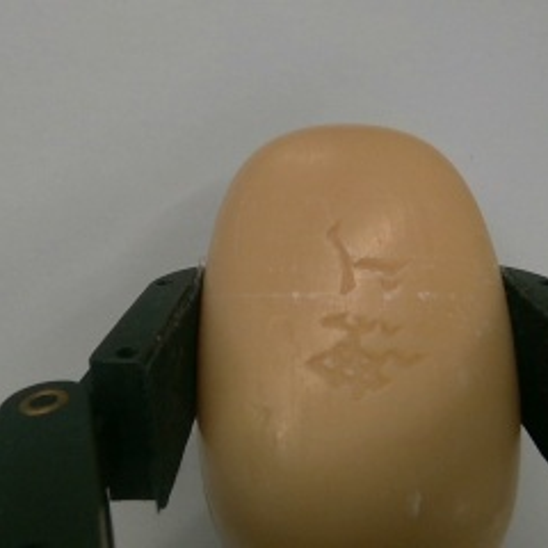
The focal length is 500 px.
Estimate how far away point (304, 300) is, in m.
0.073
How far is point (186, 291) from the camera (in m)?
0.086
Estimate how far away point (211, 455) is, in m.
0.072
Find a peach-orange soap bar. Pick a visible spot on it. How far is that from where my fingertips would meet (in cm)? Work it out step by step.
Where the fingertips would meet: pixel (339, 307), depth ≈ 11.4 cm
Peach-orange soap bar: pixel (359, 393), depth ≈ 6.7 cm
Forward = object depth − fingertip depth = 6.7 − 11.4 = -4.7 cm
Right of the fingertips ≈ -0.1 cm
Down from the fingertips ≈ 0.9 cm
Straight-line distance = √(forward² + right² + down²) = √((-4.7)² + (-0.1)² + 0.9²) = 4.8 cm
